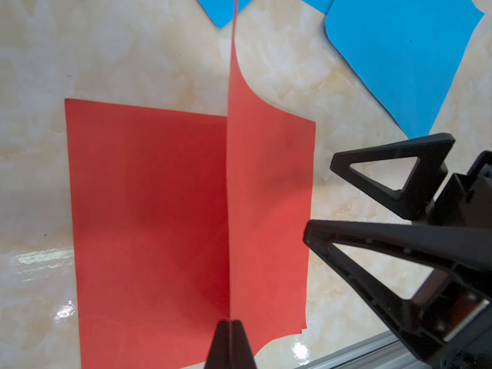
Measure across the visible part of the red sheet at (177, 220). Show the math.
True size ≈ 19.3 cm
Opposite edges: (73, 227), (309, 212)
Apparent size = sqrt((309 - 73)^2 + (227 - 212)^2) = 236 px
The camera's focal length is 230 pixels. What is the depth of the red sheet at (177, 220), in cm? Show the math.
Distance from the camera = focal length * true size / apparent size = 230 * 19.3 / 236 = 18.8 cm
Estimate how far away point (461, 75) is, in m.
0.298
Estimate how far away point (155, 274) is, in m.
0.176
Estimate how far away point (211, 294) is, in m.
0.195
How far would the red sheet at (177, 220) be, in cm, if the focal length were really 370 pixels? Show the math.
Distance from the camera = focal length * true size / apparent size = 370 * 19.3 / 236 = 30.3 cm
